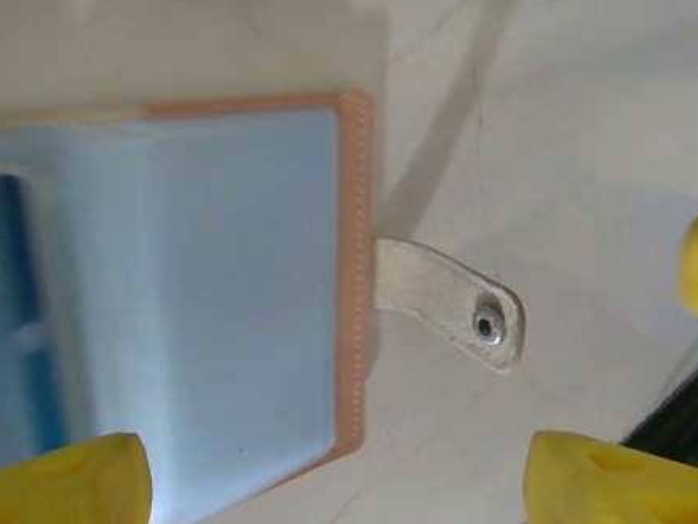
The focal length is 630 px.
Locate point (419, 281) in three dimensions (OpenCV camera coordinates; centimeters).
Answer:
(1.9, 0.5, 17.3)

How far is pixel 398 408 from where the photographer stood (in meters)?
0.206

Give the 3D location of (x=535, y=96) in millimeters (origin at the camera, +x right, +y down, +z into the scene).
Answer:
(60, -53, 202)

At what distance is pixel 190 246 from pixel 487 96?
104 millimetres

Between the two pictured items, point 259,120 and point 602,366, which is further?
point 602,366

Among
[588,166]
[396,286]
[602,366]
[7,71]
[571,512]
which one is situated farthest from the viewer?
[602,366]

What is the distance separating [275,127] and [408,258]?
57mm

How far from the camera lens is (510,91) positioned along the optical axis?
19.3 centimetres

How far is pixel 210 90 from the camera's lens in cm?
13.2

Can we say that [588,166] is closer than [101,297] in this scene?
No

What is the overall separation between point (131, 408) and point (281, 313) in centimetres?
4.0

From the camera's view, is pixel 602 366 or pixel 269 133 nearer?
pixel 269 133

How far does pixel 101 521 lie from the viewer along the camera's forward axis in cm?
7.8

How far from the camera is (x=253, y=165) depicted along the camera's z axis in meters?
0.136

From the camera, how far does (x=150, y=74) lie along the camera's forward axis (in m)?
0.123

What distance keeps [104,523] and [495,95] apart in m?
0.158

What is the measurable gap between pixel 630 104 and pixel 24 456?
22.9 cm

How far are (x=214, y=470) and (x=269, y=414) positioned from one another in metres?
0.018

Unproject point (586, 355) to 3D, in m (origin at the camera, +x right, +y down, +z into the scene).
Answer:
(0.103, 0.040, 0.278)

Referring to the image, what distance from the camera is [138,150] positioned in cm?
12.0

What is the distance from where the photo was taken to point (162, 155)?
0.404 ft

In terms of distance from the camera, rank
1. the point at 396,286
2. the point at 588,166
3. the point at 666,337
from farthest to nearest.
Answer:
the point at 666,337, the point at 588,166, the point at 396,286

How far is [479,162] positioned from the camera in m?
0.194
